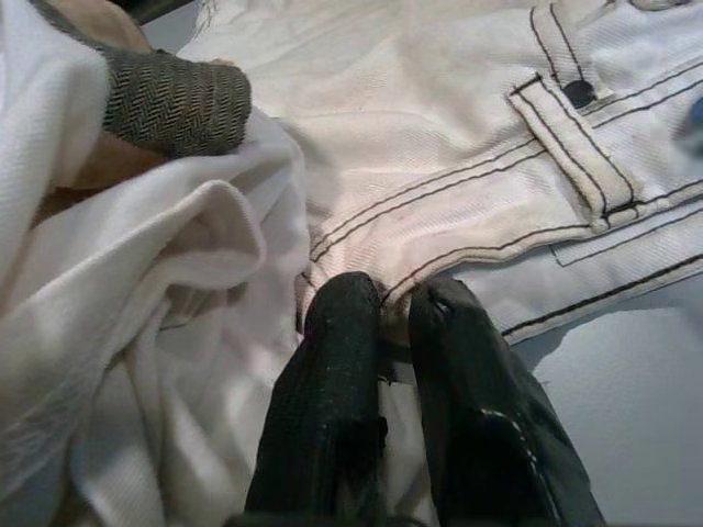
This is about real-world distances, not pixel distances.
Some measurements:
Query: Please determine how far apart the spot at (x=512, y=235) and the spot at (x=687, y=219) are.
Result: About 3.7 cm
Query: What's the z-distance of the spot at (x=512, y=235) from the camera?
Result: About 9.9 cm
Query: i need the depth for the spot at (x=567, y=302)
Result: About 9.8 cm
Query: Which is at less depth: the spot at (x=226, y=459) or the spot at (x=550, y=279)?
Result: The spot at (x=226, y=459)
